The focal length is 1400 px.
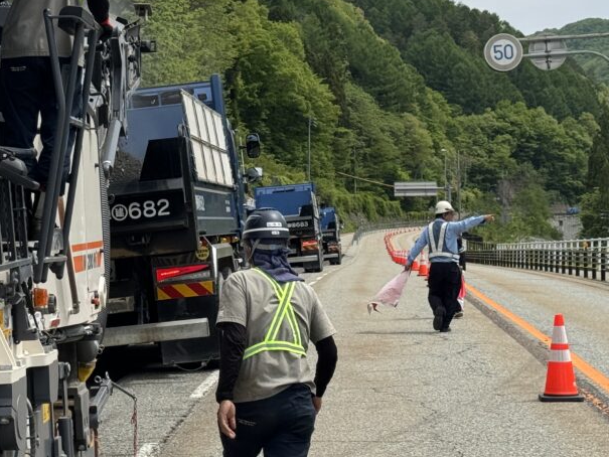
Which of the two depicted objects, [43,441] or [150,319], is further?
[150,319]

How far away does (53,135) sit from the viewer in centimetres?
573

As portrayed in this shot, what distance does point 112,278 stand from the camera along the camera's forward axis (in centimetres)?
1453

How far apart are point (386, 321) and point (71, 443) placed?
617 inches

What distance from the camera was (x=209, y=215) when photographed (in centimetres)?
1590

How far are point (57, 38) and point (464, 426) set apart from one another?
6.53 meters

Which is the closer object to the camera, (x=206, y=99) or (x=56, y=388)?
(x=56, y=388)

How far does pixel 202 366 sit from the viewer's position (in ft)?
53.0

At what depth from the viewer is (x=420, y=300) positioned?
1074 inches

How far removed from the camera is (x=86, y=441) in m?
7.28

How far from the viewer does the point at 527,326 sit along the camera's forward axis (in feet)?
67.0

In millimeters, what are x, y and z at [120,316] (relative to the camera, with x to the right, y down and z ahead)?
(-1955, 935, 14782)

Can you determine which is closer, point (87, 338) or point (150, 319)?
point (87, 338)

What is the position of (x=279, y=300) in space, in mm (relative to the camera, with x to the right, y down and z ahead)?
(-120, 341, 6637)

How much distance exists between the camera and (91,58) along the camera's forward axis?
223 inches

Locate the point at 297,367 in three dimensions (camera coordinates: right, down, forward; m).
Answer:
(-0.03, 0.65, 6.59)

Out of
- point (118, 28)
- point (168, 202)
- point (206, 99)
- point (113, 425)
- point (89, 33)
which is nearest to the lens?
point (89, 33)

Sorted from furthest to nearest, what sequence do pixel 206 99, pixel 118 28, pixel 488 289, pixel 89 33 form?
pixel 488 289
pixel 206 99
pixel 118 28
pixel 89 33

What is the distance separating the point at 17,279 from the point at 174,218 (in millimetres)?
8995

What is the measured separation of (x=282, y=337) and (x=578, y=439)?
4.72 meters

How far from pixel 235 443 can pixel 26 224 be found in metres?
1.59

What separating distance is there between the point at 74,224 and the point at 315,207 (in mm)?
45043

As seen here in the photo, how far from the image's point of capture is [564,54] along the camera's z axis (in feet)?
127
